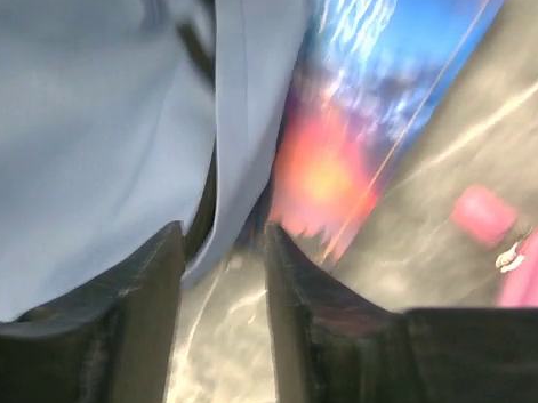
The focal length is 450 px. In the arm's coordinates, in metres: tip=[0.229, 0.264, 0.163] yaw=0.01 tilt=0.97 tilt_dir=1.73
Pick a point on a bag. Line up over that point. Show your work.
Bag: at (48, 125)
Going straight down, the gripper lands at: (280, 222)
Error right in the image ≈ -0.134 m
Error up in the image ≈ 0.058 m
Image right, in the arm's axes = (cos(yaw), sin(yaw)) = (cos(0.01), sin(0.01)) = (1.000, 0.010)
Image up, in the arm's axes = (-sin(yaw), cos(yaw)) = (-0.010, 1.000)
Move = error right × image right + error up × image up = -0.134 × (1.000, 0.010) + 0.058 × (-0.010, 1.000) = (-0.135, 0.057) m
Goal = tip + move = (0.229, 0.264) + (-0.135, 0.057) = (0.094, 0.321) m
Length of the move = √((-0.135)² + 0.057²) = 0.147 m
Lined up to begin with (within 0.02 m)? 0.147 ≥ 0.02, so no
